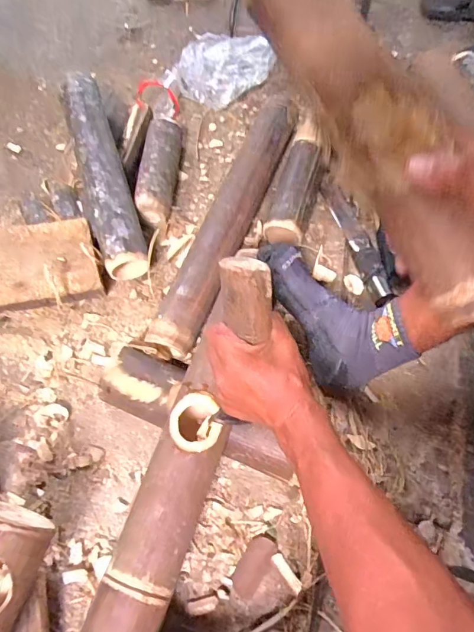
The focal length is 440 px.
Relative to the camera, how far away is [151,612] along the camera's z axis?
1.421 feet

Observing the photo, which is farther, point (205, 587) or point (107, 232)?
point (107, 232)

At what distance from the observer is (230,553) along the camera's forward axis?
0.534 meters

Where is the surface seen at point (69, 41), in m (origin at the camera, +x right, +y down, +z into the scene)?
(-0.340, -0.559, 0.902)

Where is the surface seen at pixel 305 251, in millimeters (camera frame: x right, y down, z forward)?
(108, -101, 698)

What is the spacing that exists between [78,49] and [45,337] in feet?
2.052

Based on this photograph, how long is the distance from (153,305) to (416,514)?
451mm

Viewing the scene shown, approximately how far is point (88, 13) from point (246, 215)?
631 mm

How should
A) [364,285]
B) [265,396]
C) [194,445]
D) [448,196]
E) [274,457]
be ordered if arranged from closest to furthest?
1. [448,196]
2. [265,396]
3. [194,445]
4. [274,457]
5. [364,285]

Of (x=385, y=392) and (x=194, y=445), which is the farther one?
(x=385, y=392)

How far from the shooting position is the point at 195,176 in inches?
30.38

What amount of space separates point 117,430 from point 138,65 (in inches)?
27.96

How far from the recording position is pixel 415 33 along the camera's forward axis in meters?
0.923

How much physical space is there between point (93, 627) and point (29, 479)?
0.206 meters

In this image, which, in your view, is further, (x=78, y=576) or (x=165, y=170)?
(x=165, y=170)

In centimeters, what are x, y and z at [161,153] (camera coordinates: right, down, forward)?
(-12.2, -26.3, 72.1)

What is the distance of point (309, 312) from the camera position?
1.839 feet

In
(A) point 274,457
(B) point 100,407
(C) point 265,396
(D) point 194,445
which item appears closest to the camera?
(C) point 265,396

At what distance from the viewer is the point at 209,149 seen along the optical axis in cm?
79.6

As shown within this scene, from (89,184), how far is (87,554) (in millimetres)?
495

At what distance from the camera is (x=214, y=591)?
20.37 inches

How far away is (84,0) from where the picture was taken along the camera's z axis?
951mm

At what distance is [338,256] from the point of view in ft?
2.281
